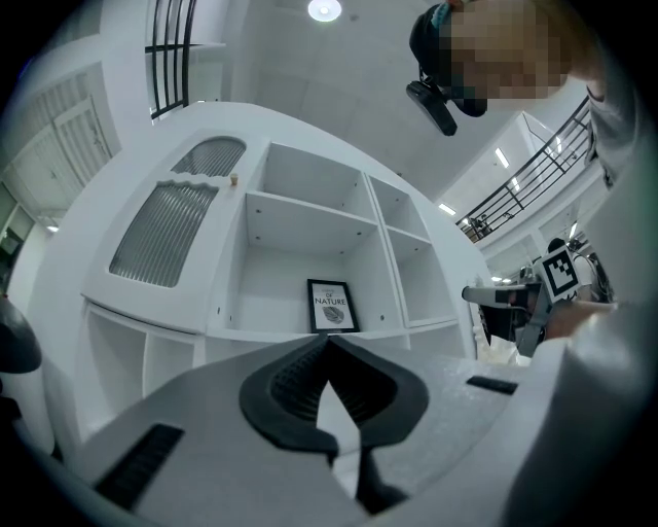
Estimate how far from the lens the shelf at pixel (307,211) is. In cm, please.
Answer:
40.4 cm
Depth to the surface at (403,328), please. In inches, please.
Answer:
13.0 in
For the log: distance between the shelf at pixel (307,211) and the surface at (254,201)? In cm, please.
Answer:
14.1 cm
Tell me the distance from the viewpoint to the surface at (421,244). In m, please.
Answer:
0.562 m
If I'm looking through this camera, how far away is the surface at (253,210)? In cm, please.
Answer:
38.1 cm
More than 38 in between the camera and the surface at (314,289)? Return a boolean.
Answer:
false
